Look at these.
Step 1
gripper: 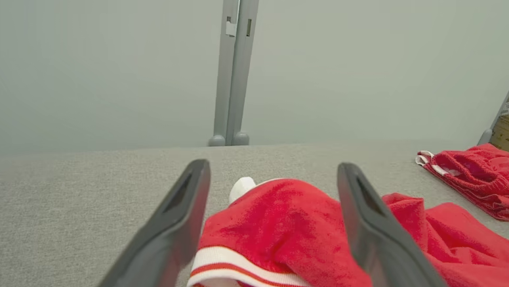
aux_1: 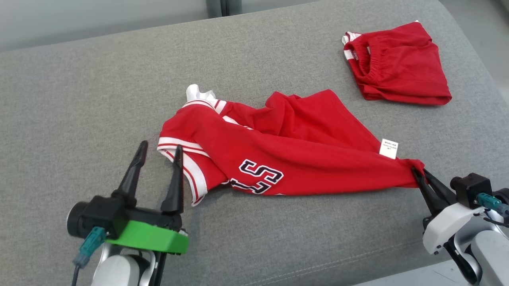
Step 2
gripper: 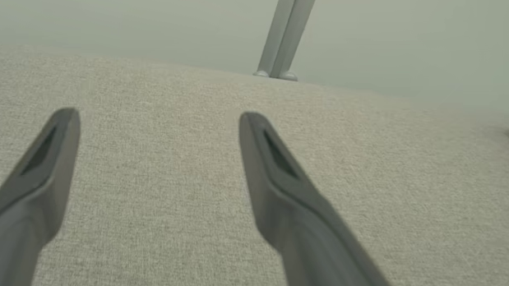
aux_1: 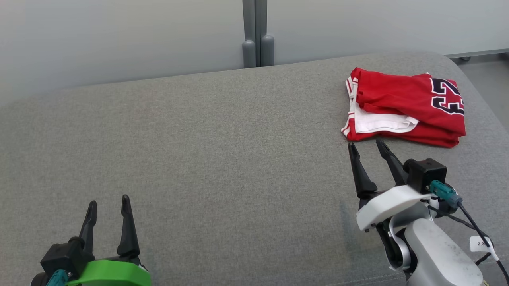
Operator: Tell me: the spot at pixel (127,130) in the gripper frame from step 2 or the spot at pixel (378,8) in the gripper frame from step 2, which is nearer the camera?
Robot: the spot at pixel (127,130) in the gripper frame from step 2
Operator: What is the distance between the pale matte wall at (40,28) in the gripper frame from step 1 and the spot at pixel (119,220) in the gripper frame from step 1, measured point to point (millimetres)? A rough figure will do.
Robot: about 345mm
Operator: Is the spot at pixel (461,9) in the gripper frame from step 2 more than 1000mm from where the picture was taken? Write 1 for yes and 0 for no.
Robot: 0
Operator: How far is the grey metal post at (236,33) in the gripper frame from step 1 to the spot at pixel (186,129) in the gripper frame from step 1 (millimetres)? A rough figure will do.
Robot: about 198mm
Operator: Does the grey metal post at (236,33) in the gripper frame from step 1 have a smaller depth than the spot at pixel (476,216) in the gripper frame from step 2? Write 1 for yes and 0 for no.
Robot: 0
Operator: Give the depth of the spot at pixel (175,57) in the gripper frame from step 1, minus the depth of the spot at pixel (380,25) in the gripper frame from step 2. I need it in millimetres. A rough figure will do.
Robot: -117mm
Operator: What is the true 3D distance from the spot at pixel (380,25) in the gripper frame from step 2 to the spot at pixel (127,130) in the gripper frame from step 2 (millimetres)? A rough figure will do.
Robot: about 489mm
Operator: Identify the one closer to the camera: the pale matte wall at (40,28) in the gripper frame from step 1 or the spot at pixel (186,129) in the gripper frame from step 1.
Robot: the pale matte wall at (40,28) in the gripper frame from step 1
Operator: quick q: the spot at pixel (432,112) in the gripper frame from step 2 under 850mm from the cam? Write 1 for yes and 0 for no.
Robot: 1
